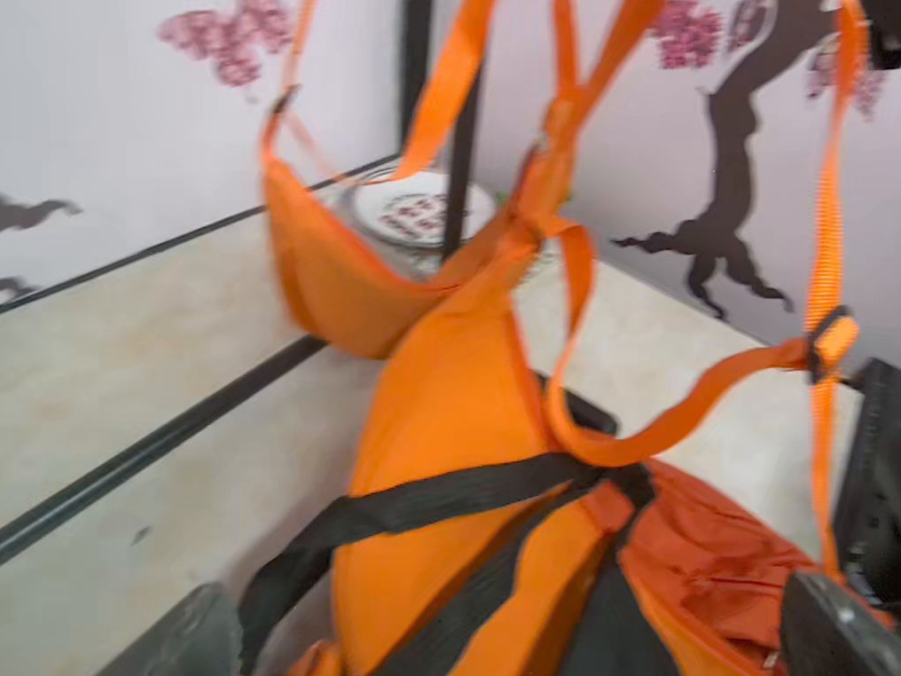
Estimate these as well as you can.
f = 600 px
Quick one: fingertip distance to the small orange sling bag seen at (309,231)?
I'd put it at 0.306 meters.
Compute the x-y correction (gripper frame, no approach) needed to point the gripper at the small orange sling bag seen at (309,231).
It's 0.118 meters to the left and 0.051 meters down in the gripper's frame.
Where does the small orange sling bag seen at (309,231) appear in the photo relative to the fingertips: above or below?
The small orange sling bag seen at (309,231) appears above the fingertips in the photo.
